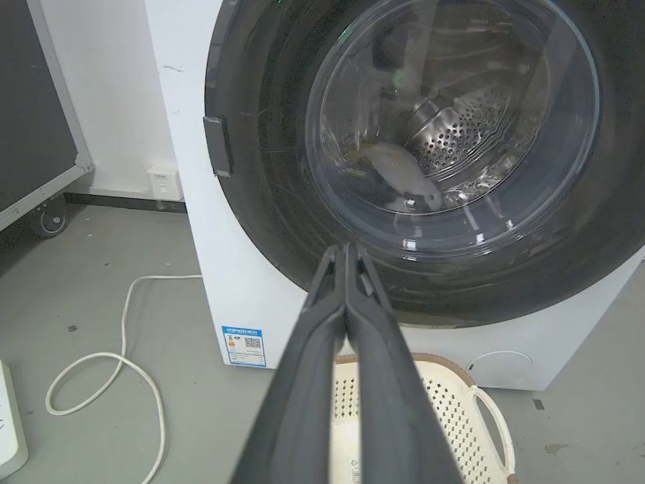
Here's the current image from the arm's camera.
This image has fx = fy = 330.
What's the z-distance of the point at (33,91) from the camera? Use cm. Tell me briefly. The distance between the lens and the point at (33,91) is 85.7cm.
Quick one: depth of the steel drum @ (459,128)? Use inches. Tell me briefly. The distance between the lens and the steel drum @ (459,128) is 14.5in.
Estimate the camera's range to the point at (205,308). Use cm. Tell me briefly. From where the picture was taken, the point at (205,308) is about 80.3cm away.
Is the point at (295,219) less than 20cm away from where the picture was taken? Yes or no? No.
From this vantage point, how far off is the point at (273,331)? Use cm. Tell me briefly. In camera coordinates, the point at (273,331) has a depth of 56.8cm.
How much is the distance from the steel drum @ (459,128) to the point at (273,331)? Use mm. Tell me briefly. The distance of the steel drum @ (459,128) from the point at (273,331) is about 424mm.
